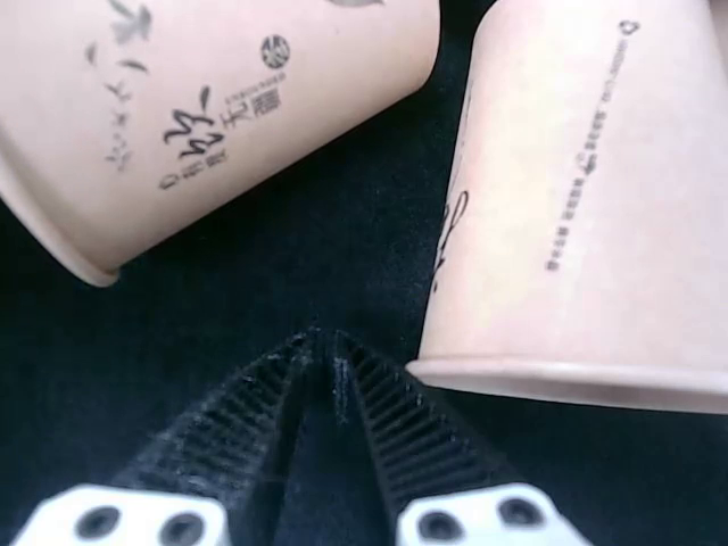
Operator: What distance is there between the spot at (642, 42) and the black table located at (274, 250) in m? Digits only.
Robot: 0.099
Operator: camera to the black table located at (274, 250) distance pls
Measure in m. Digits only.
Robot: 0.144
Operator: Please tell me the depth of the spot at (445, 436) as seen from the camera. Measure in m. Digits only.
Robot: 0.092
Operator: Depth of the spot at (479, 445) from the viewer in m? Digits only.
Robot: 0.090
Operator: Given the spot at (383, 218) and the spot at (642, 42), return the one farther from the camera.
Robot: spot at (383, 218)
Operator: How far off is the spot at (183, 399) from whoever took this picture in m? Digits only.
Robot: 0.136
